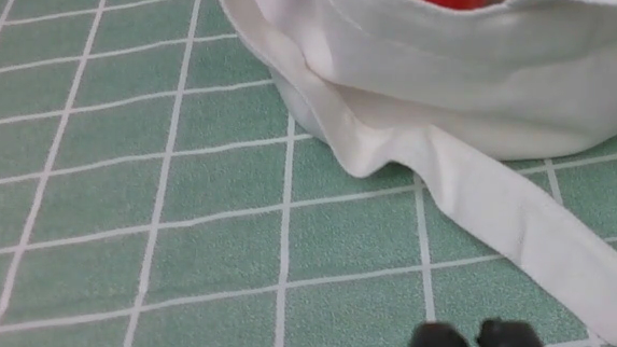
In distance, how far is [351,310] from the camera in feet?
1.047

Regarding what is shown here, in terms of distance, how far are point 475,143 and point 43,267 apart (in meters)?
0.159

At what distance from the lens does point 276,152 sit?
1.262 ft

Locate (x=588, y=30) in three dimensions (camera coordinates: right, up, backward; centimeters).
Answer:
(8.4, 4.3, -28.4)

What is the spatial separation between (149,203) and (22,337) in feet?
0.216

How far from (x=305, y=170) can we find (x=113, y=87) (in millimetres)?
111

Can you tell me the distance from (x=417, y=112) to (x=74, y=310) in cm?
13.4

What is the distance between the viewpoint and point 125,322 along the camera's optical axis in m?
0.336

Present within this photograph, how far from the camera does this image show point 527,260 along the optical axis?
1.016 feet

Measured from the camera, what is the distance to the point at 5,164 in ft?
1.354

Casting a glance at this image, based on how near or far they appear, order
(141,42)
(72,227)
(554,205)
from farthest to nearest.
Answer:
(141,42) > (72,227) > (554,205)

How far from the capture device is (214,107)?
0.413 metres

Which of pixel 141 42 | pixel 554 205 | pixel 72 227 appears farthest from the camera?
pixel 141 42

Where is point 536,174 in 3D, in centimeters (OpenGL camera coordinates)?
(8.2, 0.0, -34.6)

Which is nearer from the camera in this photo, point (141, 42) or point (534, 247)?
point (534, 247)

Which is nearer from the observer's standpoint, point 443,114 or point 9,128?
point 443,114

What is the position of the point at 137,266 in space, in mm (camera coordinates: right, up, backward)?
(-59, -33, -355)

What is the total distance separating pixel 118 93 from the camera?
1.425 feet

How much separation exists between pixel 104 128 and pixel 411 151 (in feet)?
0.460

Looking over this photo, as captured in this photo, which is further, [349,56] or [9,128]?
[9,128]

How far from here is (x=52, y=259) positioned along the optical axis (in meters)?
0.366

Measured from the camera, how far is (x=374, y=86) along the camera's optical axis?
328 mm

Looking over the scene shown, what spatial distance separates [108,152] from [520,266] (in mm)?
179
